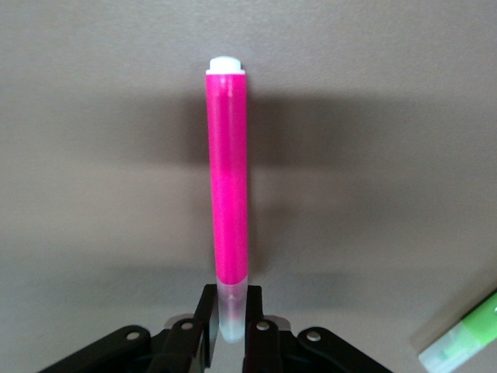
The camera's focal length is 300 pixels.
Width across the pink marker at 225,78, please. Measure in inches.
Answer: Around 0.6 inches
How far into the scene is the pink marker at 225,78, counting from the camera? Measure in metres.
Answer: Around 0.108 metres
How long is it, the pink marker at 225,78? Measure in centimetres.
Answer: Around 13.1 centimetres
